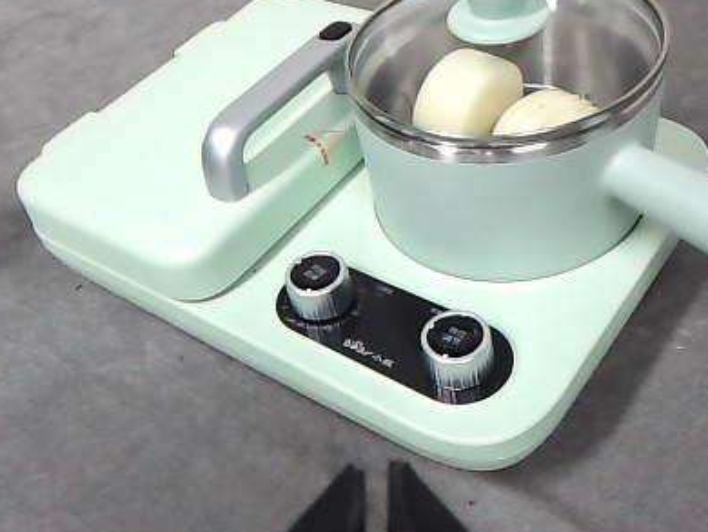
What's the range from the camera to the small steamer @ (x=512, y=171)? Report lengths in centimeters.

around 36.6 centimeters

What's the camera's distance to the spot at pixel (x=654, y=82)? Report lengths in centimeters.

around 37.2 centimeters

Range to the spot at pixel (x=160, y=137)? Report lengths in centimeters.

around 50.2 centimeters

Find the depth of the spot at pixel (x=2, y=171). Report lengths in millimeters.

around 671 millimeters

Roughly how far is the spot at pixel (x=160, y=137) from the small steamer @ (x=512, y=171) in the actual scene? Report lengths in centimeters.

around 23.4 centimeters

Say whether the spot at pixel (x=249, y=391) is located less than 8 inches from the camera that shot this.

no

